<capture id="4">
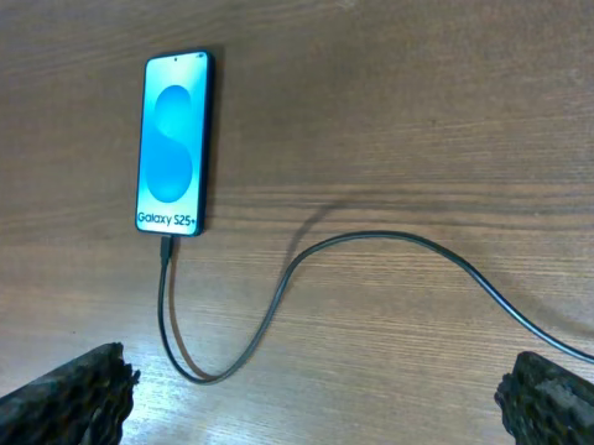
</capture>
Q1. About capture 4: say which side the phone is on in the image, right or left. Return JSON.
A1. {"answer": "left"}

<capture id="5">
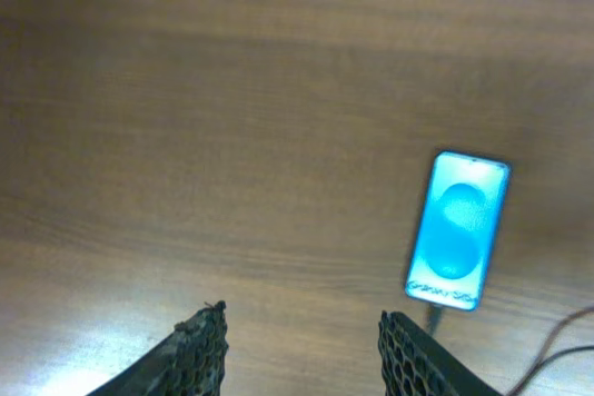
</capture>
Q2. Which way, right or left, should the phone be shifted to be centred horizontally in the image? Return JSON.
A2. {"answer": "left"}

